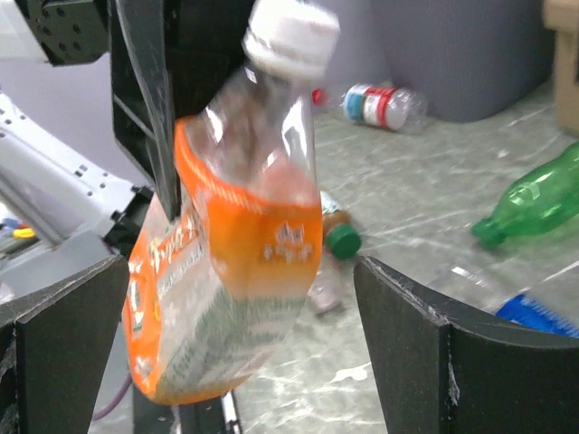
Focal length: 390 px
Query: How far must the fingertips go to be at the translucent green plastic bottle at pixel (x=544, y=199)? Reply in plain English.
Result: The separation between the fingertips and the translucent green plastic bottle at pixel (x=544, y=199) measures 381 mm.
